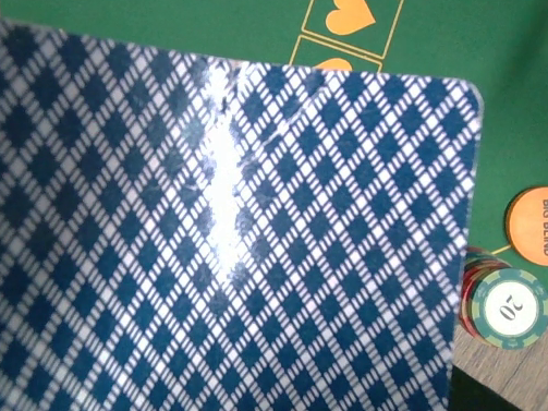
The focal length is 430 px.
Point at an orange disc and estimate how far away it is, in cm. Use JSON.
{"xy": [540, 215], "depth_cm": 26.1}
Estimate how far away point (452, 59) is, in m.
0.270
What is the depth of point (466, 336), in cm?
26.3
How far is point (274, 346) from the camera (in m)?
0.047
